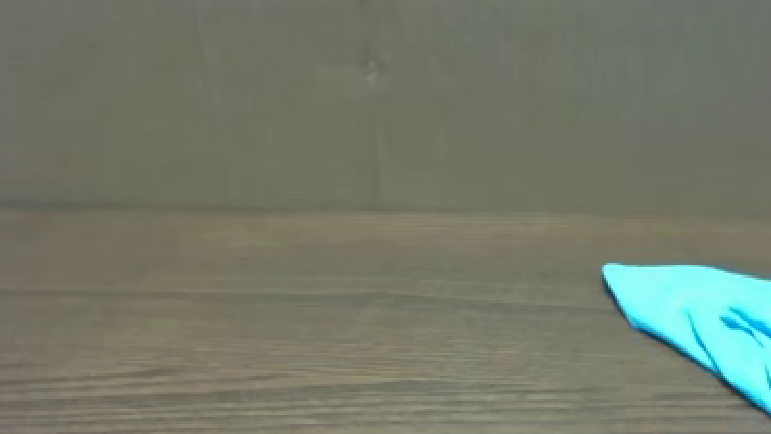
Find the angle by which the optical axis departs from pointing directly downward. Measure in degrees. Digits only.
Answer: 66
